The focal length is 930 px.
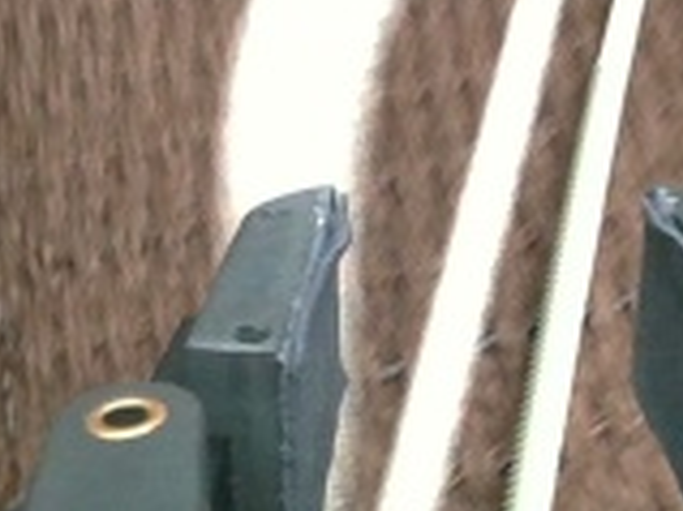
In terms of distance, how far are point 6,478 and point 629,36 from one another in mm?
198

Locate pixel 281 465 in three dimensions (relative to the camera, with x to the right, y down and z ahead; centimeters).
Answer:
(-0.5, 1.7, 7.5)

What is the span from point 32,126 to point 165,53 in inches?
1.59

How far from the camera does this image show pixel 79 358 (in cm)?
22.1

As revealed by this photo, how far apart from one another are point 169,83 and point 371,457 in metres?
0.112

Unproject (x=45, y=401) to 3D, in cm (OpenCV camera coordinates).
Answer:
(-6.7, 3.3, 21.6)

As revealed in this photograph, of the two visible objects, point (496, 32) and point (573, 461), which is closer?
point (573, 461)

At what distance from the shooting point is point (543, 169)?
246 millimetres

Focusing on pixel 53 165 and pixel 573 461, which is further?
pixel 53 165

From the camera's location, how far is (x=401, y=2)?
267 millimetres

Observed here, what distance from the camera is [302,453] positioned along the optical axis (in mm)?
78

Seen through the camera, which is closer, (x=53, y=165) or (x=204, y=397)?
(x=204, y=397)

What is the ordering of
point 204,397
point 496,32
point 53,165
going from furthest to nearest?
point 496,32, point 53,165, point 204,397

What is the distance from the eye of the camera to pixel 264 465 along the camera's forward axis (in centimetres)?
7.5

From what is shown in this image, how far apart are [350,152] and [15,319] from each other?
93 mm

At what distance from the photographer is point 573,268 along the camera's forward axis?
23.4cm

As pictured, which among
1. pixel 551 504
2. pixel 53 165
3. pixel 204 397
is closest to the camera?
pixel 204 397

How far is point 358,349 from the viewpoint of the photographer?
0.230 metres

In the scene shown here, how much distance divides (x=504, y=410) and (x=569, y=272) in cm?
3.9

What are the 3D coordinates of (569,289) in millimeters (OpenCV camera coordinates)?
(58, 8, 233)

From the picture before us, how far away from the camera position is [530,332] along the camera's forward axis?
231 millimetres

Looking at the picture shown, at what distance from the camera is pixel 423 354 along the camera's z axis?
22.9 cm

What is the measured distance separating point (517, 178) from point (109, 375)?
0.114m
